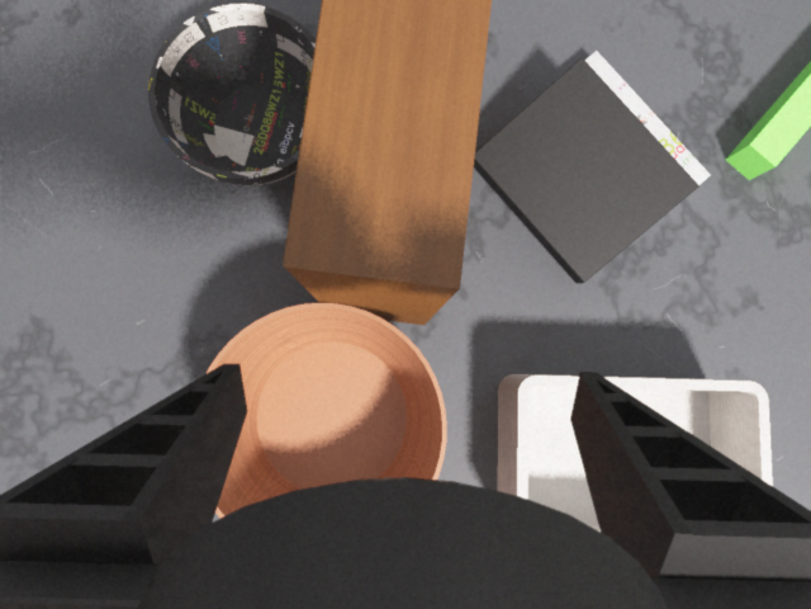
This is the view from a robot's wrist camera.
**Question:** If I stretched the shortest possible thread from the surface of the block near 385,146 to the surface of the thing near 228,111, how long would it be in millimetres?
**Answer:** 7 millimetres

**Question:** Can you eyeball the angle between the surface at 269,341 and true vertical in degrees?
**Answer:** 13 degrees

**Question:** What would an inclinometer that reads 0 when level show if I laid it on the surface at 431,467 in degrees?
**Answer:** 81 degrees

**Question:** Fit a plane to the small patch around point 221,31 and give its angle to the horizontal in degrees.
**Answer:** 79 degrees

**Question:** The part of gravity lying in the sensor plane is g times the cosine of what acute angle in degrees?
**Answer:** 83 degrees

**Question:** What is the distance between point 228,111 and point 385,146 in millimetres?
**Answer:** 173 millimetres

